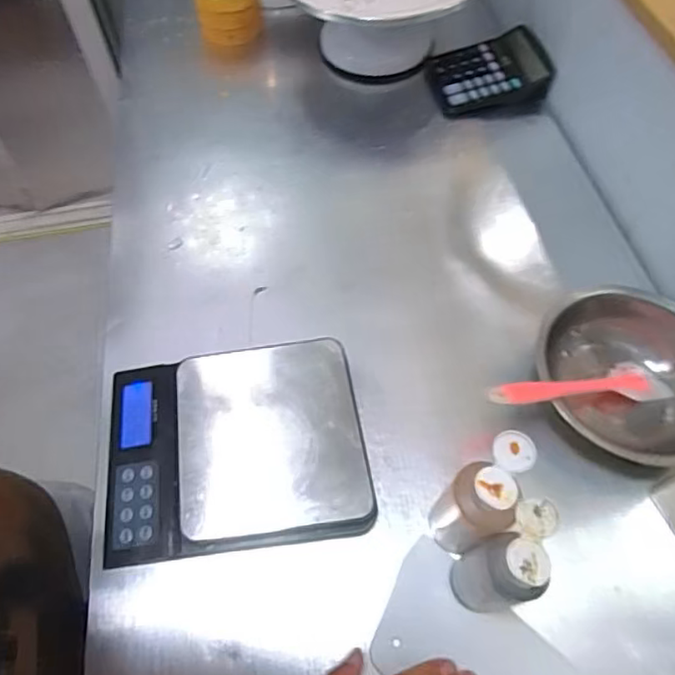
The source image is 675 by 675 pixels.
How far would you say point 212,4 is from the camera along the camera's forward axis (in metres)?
0.799

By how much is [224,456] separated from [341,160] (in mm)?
430

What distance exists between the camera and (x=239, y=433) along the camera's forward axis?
20.70 inches

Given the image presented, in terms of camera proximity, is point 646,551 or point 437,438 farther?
point 437,438

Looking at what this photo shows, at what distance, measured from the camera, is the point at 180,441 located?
1.718ft

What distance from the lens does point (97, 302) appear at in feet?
5.197

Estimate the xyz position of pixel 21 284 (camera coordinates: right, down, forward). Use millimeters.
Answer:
(-983, -161, 1625)

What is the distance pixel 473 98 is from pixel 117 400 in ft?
1.971

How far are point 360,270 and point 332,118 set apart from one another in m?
0.236

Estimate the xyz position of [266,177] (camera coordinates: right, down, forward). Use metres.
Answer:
(-0.098, -0.217, 0.731)

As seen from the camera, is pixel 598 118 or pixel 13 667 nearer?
pixel 13 667

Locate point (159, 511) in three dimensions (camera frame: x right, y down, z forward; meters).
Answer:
(-0.163, 0.152, 0.519)

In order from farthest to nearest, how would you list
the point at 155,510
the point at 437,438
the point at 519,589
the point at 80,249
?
the point at 80,249
the point at 437,438
the point at 155,510
the point at 519,589

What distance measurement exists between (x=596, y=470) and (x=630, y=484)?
28 mm

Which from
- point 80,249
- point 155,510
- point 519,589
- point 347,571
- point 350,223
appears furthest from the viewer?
point 80,249

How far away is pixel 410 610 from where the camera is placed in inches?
20.01

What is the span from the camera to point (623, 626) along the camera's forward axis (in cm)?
51.7

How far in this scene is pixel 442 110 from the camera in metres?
0.765

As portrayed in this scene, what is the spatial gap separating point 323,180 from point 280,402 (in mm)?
336

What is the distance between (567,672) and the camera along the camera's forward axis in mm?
500

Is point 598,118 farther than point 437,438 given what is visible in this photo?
Yes

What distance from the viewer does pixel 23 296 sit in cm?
161.5

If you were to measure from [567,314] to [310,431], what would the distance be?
0.932ft
